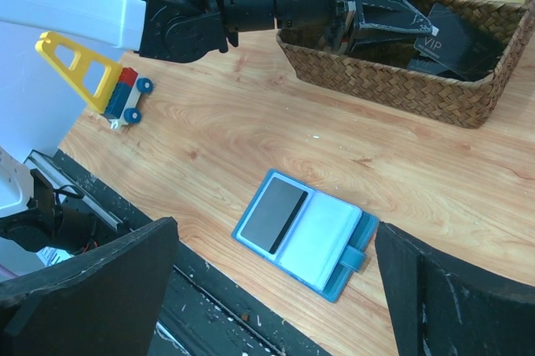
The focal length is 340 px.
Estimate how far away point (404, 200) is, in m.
0.368
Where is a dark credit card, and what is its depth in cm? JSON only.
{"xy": [272, 214], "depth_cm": 41.4}
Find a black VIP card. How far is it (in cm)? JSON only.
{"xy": [448, 43], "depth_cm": 36.0}
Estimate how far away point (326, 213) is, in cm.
37.9
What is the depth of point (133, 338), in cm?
10.8
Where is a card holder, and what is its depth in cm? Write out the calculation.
Location: (327, 236)
Edge pixels: (284, 270), (329, 195)
Size in pixels = sqrt((329 - 284)^2 + (270 - 195)^2) = 87 px
True size: about 9.9 cm
Depth = focal length * true size / size in pixels = 340 * 9.9 / 87 = 38.7 cm
